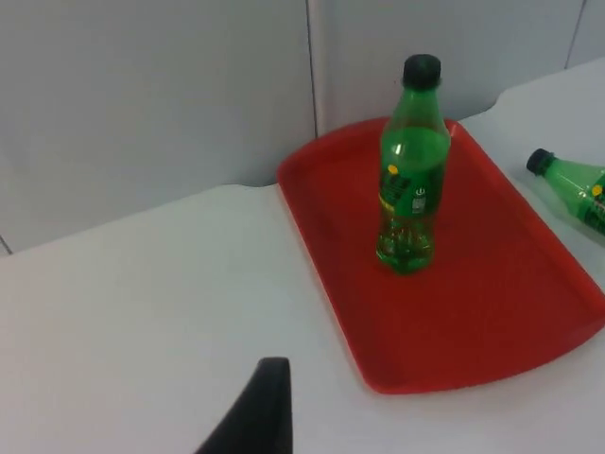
Between the tray seen at <492, 303> and the standing bottle seen at <410, 180>, the more distant from the lens is the tray.
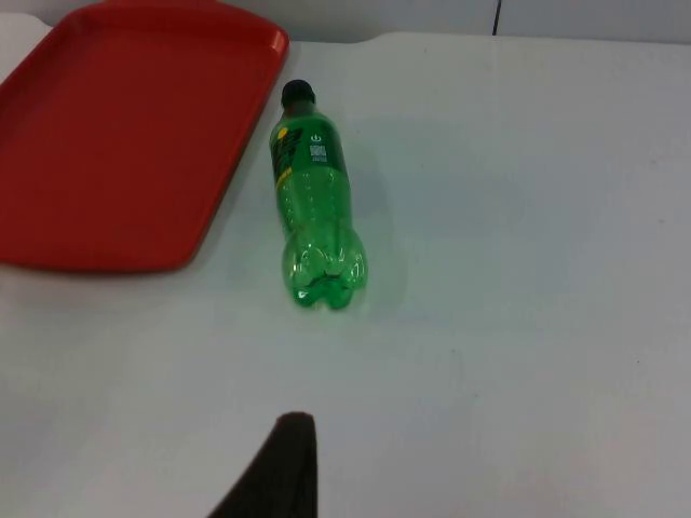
Between pixel <511, 449> and the tray seen at <118, 130>, the more distant from the lens is the tray seen at <118, 130>.
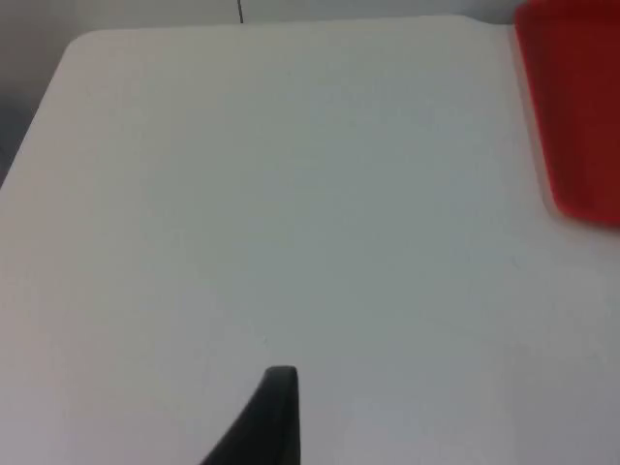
Between the tray seen at <572, 117> and pixel <588, 24>, the more distant from the lens is pixel <588, 24>.
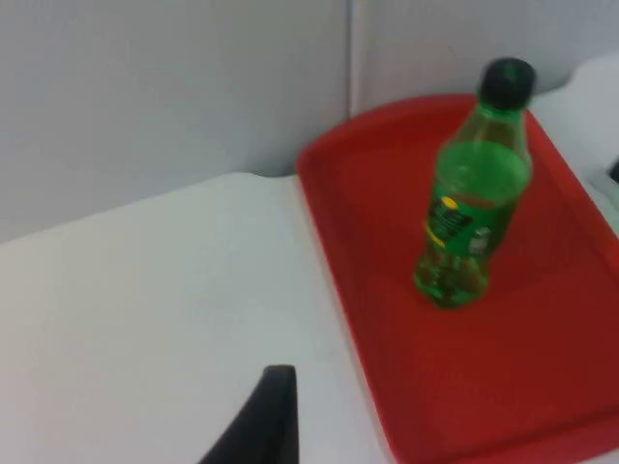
Between the standing bottle seen at <469, 222> and the wall seen at <175, 87>, the more distant from the lens is the wall.
